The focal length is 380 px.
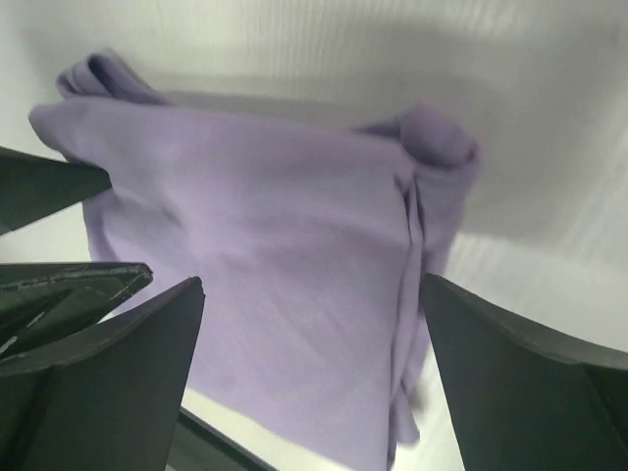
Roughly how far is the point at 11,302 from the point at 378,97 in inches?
7.16

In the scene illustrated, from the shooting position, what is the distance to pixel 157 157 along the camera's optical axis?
0.689 ft

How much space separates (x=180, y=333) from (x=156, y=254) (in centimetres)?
14.6

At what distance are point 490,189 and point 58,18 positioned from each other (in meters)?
0.268

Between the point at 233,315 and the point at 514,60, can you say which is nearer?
the point at 514,60

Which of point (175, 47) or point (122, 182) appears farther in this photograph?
point (122, 182)

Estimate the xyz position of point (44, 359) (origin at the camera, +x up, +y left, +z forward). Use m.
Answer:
(-0.024, 0.052, 0.073)

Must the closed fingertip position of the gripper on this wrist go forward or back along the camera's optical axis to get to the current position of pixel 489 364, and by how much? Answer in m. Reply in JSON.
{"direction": "back", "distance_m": 0.057}

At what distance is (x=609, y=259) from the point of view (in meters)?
0.161

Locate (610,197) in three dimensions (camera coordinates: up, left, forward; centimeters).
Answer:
(1.6, -11.9, 15.1)

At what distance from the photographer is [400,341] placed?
19.6cm

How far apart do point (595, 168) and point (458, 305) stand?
9.0 centimetres

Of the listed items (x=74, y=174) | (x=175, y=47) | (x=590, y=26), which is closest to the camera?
(x=590, y=26)

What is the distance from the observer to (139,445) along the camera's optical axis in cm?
9.6

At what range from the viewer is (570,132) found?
146 millimetres

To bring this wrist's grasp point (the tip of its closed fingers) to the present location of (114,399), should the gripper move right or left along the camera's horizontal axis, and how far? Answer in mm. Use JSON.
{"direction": "left", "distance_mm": 43}

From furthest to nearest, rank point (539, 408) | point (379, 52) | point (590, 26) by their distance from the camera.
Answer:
point (379, 52), point (590, 26), point (539, 408)

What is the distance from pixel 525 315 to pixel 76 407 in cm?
19.0

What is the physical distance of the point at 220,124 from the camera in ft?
0.616

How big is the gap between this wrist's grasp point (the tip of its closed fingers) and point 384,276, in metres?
0.049

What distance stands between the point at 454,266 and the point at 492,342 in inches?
4.16

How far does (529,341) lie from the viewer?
0.080 metres

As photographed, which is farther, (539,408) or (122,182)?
(122,182)

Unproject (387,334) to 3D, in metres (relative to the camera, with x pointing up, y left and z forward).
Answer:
(-0.049, -0.038, 0.196)

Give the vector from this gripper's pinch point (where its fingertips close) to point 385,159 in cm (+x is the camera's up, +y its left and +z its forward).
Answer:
(5.0, -3.1, 1.0)

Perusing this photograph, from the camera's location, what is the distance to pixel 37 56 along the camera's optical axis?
256 mm

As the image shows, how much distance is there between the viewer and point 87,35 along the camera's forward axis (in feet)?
0.751
